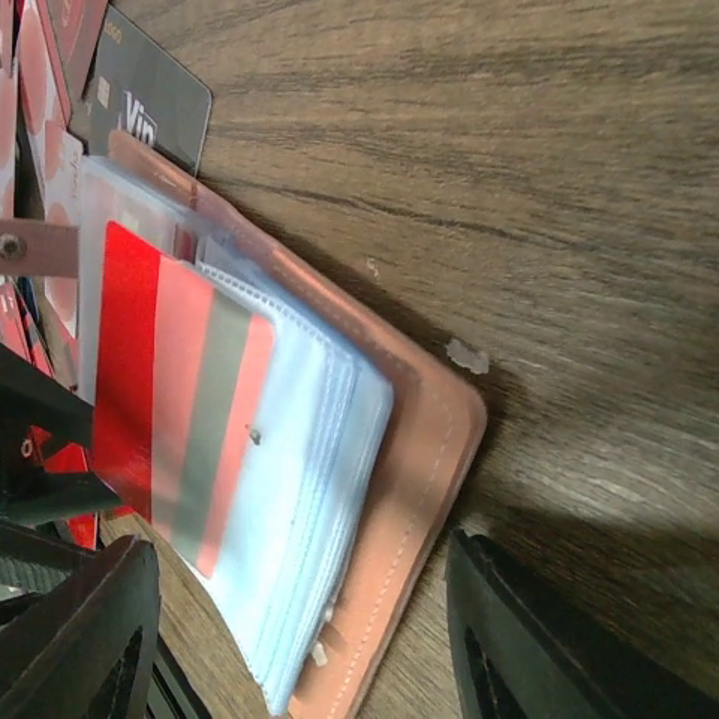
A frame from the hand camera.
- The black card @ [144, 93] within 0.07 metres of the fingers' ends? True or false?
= False
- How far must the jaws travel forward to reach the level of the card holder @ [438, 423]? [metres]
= 0.009
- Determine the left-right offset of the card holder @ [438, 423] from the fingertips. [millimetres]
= 22 right
